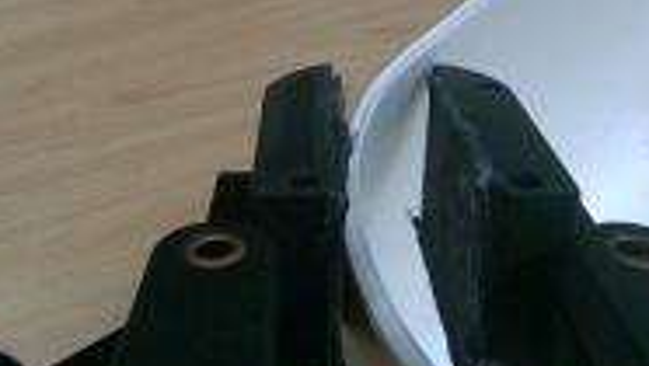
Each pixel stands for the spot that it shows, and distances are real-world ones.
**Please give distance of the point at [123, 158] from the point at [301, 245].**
roughly 8.0 inches

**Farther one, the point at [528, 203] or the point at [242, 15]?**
The point at [242, 15], it's more distant.

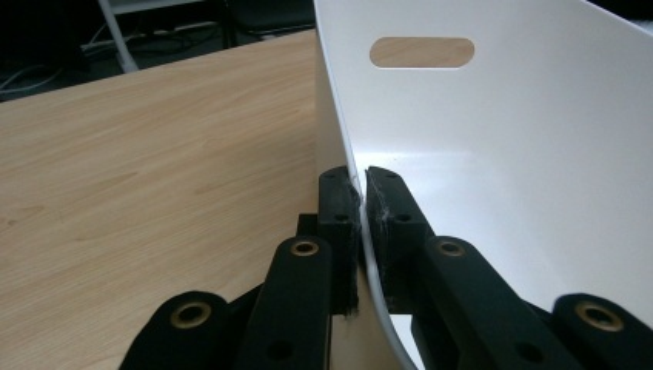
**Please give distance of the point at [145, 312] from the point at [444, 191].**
roughly 9.4 inches

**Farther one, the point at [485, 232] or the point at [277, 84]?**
The point at [277, 84], it's more distant.

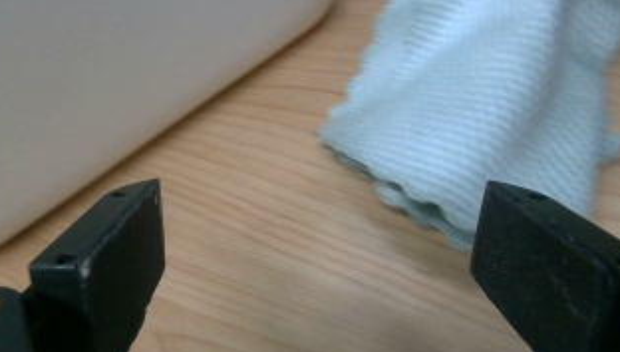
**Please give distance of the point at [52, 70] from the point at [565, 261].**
roughly 6.6 inches

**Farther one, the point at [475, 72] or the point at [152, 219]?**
The point at [475, 72], it's more distant.

